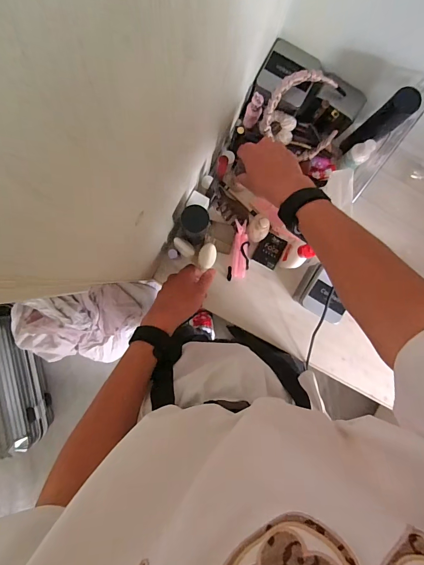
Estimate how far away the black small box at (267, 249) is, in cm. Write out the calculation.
Opposite edges: (277, 236), (261, 265)
Actual size: about 6.3 cm
Size in pixels = sqrt((277 - 261)^2 + (265 - 236)^2) = 33 px
Focal length: about 320 px
Distance from the camera = focal length * actual size / size in pixels = 320 * 6.3 / 33 = 61.1 cm
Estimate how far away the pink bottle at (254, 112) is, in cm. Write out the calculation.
Opposite edges: (258, 92), (247, 129)
Actual size: about 6.7 cm
Size in pixels = sqrt((258 - 247)^2 + (129 - 92)^2) = 39 px
Distance from the camera = focal length * actual size / size in pixels = 320 * 6.7 / 39 = 55.0 cm
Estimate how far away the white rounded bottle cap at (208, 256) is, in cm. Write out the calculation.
Opposite edges: (209, 242), (204, 271)
Actual size: about 4.6 cm
Size in pixels = sqrt((209 - 204)^2 + (271 - 242)^2) = 29 px
Distance from the camera = focal length * actual size / size in pixels = 320 * 4.6 / 29 = 50.8 cm
